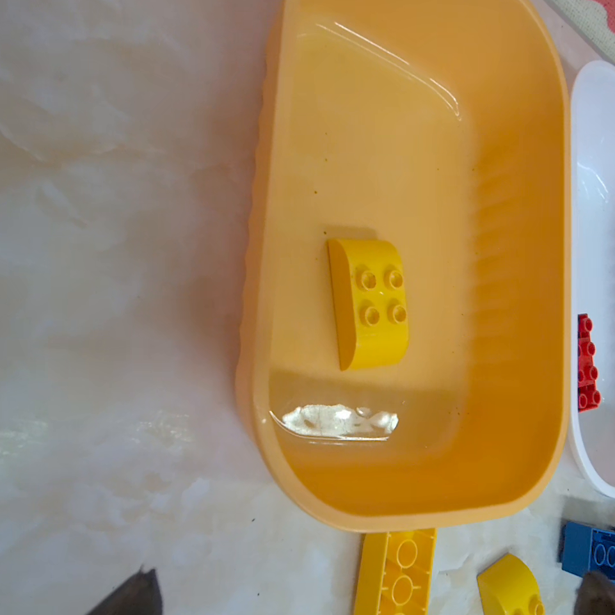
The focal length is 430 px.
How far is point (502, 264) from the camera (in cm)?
25.5
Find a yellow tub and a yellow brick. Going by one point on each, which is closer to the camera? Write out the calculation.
Yellow tub: at (411, 151), depth ≈ 25.6 cm
Yellow brick: at (365, 263), depth ≈ 21.0 cm
Depths: 21.0 < 25.6
Answer: yellow brick
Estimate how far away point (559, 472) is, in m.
0.316
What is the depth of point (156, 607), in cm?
9.4
